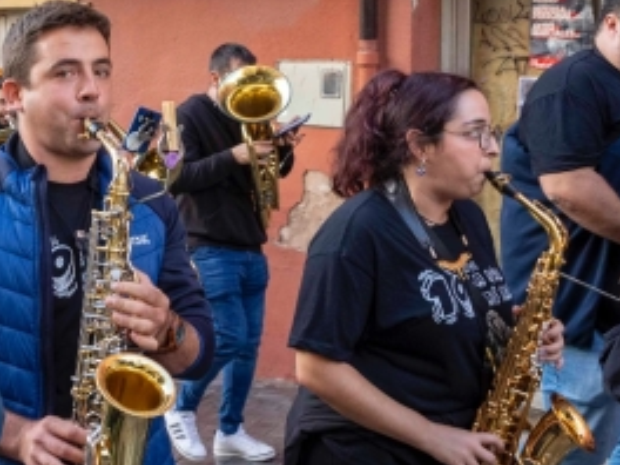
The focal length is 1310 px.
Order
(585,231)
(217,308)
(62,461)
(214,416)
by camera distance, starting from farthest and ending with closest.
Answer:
(214,416)
(217,308)
(585,231)
(62,461)

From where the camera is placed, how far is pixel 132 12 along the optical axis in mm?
8775

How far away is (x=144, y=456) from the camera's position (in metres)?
2.99

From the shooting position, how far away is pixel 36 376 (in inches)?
114

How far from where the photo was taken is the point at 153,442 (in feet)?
10.3

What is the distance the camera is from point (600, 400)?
4514 millimetres

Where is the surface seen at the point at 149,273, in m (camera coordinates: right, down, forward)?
(-0.38, 0.10, 3.06)

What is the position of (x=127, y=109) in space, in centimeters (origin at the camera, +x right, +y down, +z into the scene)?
(-126, -85, 894)

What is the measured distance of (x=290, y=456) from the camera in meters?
3.31

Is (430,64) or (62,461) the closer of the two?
(62,461)

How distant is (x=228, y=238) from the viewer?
622cm

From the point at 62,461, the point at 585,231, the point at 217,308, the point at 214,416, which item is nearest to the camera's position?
the point at 62,461

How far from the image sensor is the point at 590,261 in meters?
4.57

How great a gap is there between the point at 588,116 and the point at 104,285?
86.8 inches

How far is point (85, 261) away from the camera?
2.94 meters

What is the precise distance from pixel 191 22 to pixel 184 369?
18.4 feet

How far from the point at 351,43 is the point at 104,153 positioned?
469 cm

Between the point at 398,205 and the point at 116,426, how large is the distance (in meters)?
0.89

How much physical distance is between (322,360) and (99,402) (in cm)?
55

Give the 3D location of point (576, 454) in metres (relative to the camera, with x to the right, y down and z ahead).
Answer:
(0.82, 0.69, 4.21)

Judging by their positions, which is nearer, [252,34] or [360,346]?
[360,346]

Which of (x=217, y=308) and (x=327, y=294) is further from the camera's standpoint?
(x=217, y=308)

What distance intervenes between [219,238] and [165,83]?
2715mm
